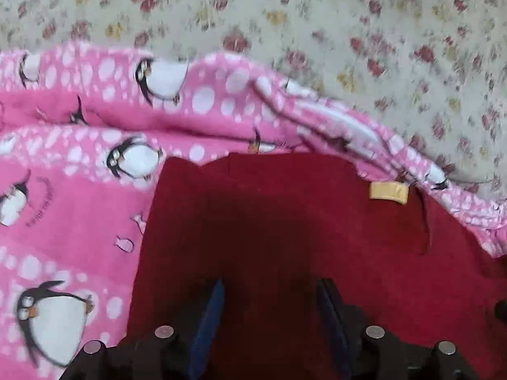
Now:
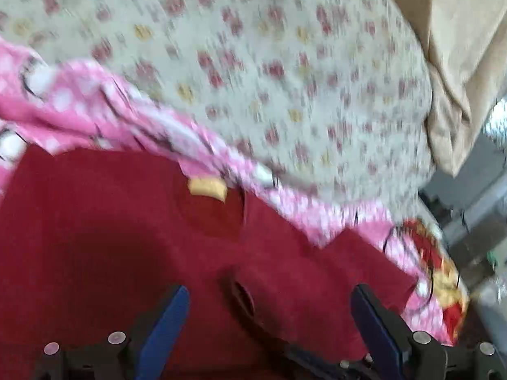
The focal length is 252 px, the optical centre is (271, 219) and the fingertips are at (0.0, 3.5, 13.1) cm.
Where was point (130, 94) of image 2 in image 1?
[287, 88]
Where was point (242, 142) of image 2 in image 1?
[415, 138]
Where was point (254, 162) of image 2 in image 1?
[428, 161]
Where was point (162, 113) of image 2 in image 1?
[331, 108]
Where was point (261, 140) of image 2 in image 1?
[429, 134]
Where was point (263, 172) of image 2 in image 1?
[436, 171]
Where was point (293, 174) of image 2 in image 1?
[460, 170]
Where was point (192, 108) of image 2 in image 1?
[356, 99]
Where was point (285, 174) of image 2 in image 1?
[454, 172]
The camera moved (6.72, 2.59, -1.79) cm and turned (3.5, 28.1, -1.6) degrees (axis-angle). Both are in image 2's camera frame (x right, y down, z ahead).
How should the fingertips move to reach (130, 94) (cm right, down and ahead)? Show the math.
Match in image 1: (287, 88)
Lens distortion: too large to triangulate
Depth: about 21.1 cm
Right of the camera: about -14.8 cm
Down from the camera: about -13.2 cm
From the fingertips = (right, down, depth) - fingertips = (-14.8, -13.2, 21.1) - (0.0, 3.5, 13.1) = (-14.8, -16.7, 8.0) cm
Between the fingers? no
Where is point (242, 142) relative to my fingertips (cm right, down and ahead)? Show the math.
Match in image 1: (415, 138)
Lens distortion: too large to triangulate
Depth: about 30.8 cm
Right of the camera: about -3.7 cm
Down from the camera: about -9.8 cm
From the fingertips = (right, down, depth) - fingertips = (-3.7, -9.8, 30.8) - (0.0, 3.5, 13.1) = (-3.7, -13.3, 17.7) cm
Between the fingers? no
